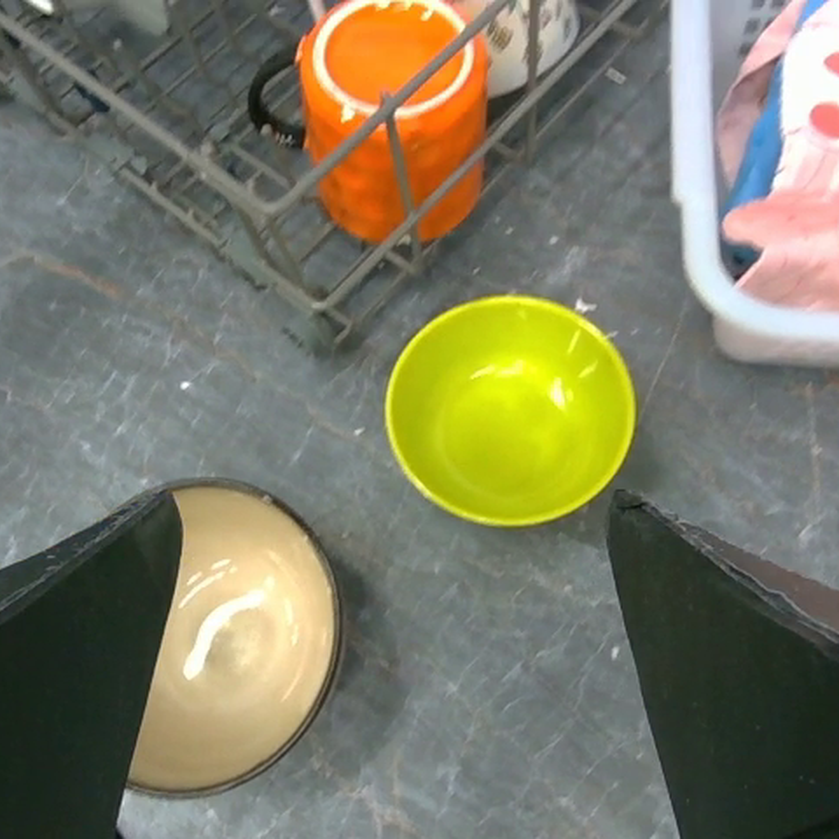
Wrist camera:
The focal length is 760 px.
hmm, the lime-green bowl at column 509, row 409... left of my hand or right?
Right

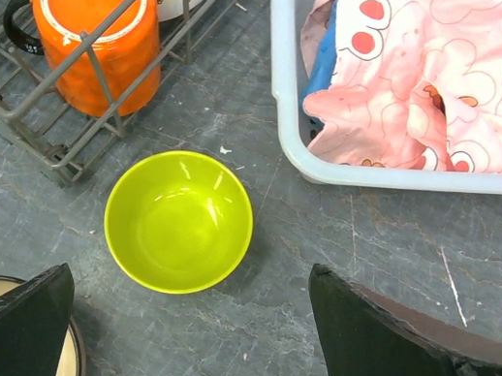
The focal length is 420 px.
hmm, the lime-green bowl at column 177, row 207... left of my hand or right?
Left

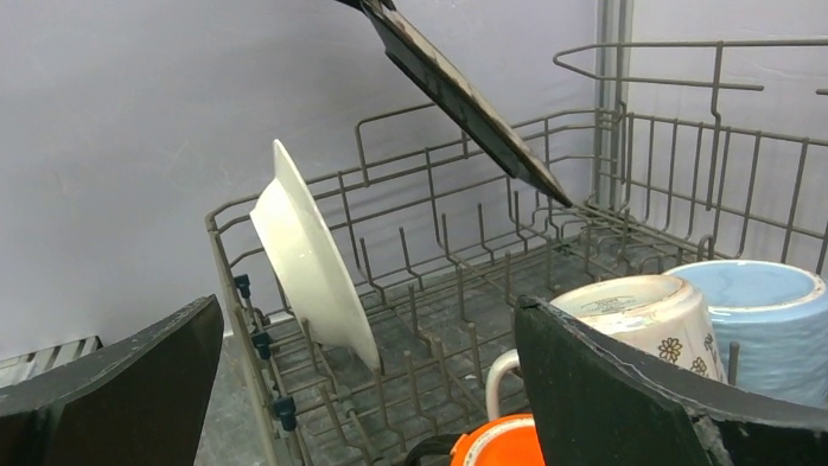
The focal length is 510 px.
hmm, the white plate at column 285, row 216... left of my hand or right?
Left

